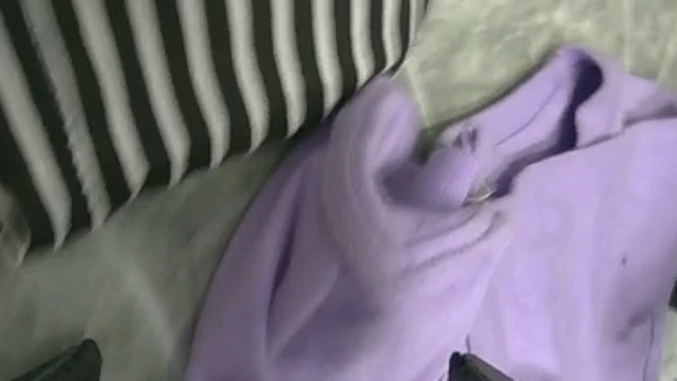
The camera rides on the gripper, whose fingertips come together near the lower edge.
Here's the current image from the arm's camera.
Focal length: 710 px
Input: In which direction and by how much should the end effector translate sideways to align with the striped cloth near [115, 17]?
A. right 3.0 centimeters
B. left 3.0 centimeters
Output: B.
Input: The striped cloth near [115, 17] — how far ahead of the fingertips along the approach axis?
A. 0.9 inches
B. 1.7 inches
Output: B.
